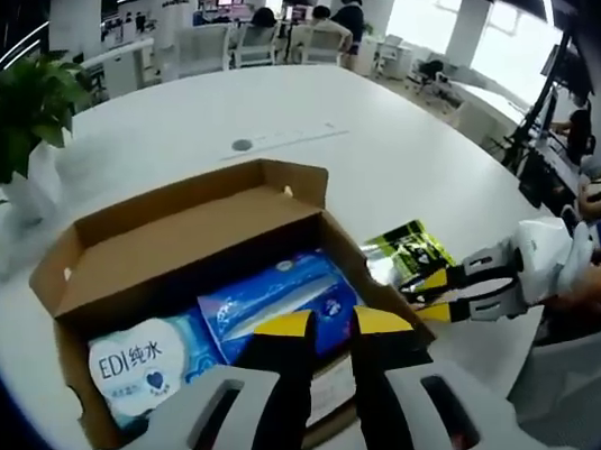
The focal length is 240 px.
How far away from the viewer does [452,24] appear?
2.626 meters

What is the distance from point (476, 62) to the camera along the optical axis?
8.963 ft

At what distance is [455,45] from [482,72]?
76.9 cm

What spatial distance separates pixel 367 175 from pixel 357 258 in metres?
0.253

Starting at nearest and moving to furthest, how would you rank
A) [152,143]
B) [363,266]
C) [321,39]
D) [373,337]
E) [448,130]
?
[373,337], [363,266], [152,143], [448,130], [321,39]

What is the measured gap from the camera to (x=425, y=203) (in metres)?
0.375

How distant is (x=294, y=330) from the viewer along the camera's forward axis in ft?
0.298

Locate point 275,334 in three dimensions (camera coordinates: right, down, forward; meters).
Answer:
(-0.011, 0.043, 0.087)

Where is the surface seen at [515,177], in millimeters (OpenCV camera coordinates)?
(668, -135, 509)

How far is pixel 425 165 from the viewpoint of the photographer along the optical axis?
456 millimetres

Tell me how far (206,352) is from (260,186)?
239mm

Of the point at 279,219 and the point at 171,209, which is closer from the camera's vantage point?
the point at 279,219

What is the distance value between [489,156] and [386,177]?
0.483m

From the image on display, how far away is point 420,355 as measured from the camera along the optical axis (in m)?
0.060

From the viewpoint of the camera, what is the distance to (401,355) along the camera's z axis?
62 millimetres

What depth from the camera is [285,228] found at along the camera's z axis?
20.8 cm

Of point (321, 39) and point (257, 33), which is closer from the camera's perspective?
point (257, 33)

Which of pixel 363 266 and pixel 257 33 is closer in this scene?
pixel 363 266

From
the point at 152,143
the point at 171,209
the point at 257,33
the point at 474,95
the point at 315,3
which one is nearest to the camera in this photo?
the point at 171,209

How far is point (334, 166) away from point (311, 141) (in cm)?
8.6

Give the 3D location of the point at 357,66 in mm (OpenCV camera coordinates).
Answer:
(913, -2675, 3300)

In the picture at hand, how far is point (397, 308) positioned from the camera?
6.77 inches

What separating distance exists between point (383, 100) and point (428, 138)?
25.4 centimetres
